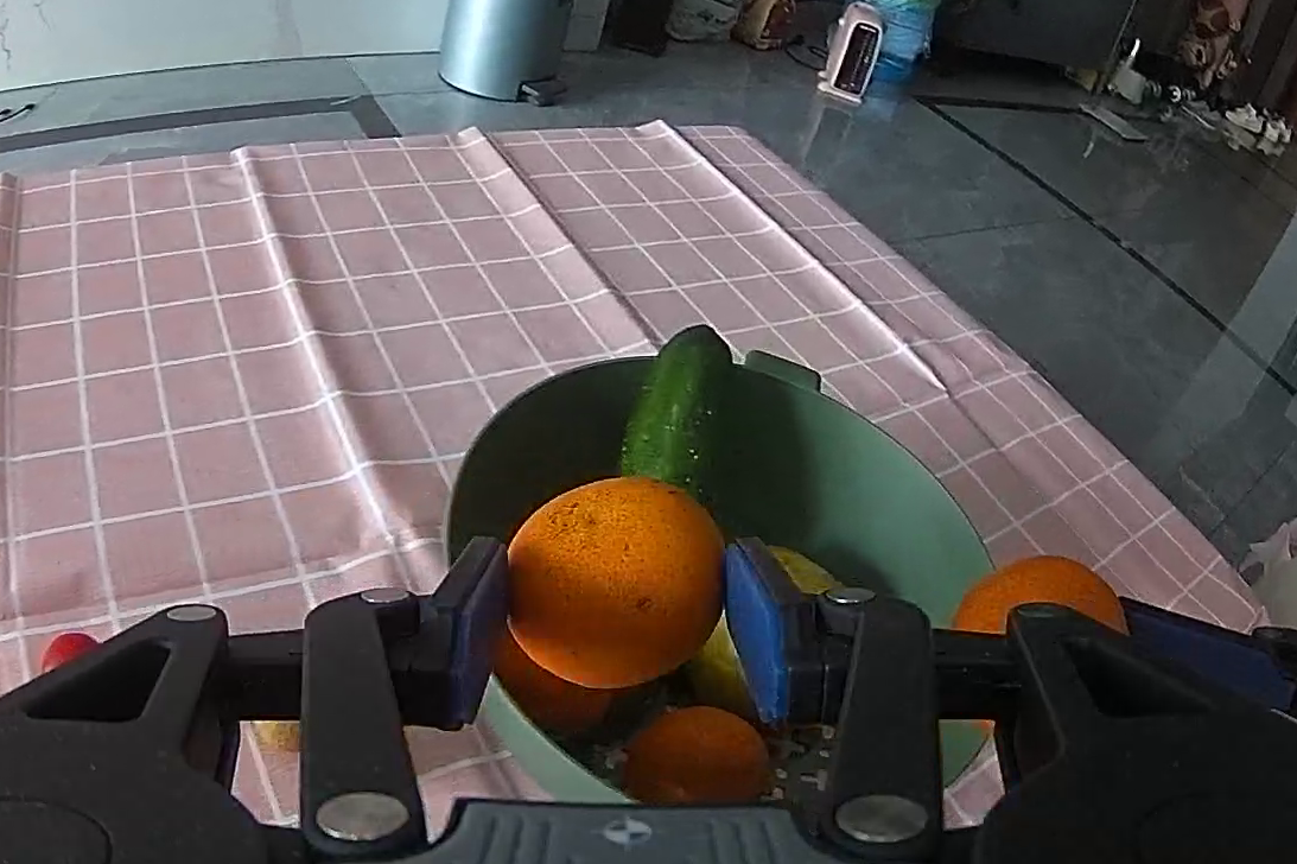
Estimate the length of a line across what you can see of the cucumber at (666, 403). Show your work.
Physical span ≈ 2.9 cm
Edges: (637, 397), (715, 415)
Span in pixels = √((715 − 637)² + (415 − 397)²) = 80 px
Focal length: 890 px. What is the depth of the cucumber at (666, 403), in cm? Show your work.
Distance from the camera = focal length × physical span ÷ span in pixels = 890 × 2.9 ÷ 80 = 32.3 cm
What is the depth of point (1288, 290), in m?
2.220
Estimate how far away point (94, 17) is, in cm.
133.7
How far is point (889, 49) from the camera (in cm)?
235.3
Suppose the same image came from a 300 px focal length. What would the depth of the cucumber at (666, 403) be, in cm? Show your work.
Distance from the camera = focal length × physical span ÷ span in pixels = 300 × 2.9 ÷ 80 = 10.9 cm
